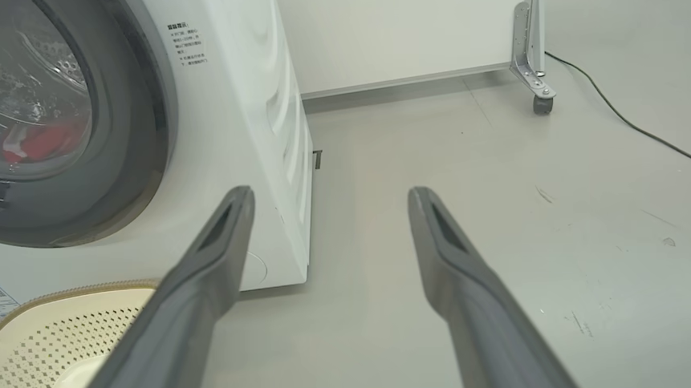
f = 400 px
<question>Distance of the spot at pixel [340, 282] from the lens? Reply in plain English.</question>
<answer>The range from the camera to the spot at pixel [340, 282] is 65.6 cm.</answer>
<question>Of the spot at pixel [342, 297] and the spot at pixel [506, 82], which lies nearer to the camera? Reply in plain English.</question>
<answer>Between the spot at pixel [342, 297] and the spot at pixel [506, 82], the lens is nearest to the spot at pixel [342, 297].</answer>
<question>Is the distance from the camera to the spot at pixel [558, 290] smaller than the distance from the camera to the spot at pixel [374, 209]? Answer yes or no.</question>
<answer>yes</answer>
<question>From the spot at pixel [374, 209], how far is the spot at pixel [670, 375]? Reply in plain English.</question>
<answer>The spot at pixel [670, 375] lies at a distance from the spot at pixel [374, 209] of about 46.8 cm.</answer>
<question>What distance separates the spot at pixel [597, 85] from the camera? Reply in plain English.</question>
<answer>The spot at pixel [597, 85] lies at roughly 98.8 cm from the camera.</answer>
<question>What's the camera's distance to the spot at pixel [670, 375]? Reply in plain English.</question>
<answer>The camera depth at the spot at pixel [670, 375] is 49.2 cm.</answer>
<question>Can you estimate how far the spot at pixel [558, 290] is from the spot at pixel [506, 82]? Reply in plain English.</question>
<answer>The distance from the spot at pixel [506, 82] to the spot at pixel [558, 290] is 65.8 cm.</answer>
